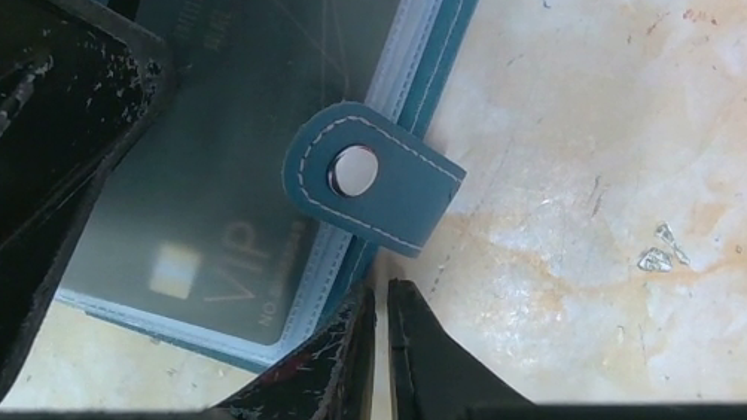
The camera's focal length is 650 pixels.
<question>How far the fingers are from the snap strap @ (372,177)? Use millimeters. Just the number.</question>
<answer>32</answer>
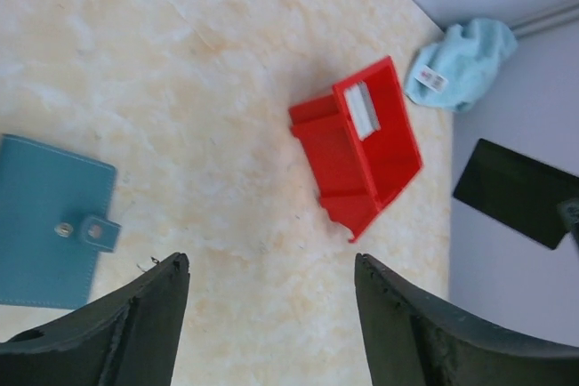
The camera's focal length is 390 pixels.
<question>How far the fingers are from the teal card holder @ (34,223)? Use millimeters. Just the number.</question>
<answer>179</answer>
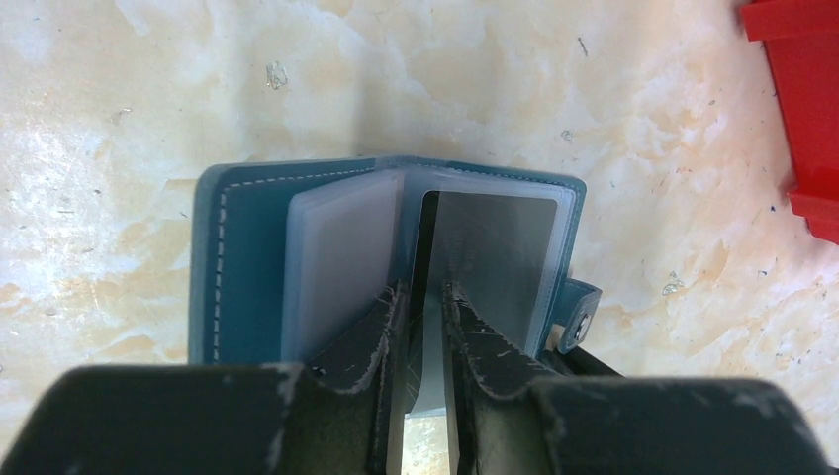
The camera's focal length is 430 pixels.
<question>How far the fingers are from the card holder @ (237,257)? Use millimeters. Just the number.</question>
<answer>74</answer>
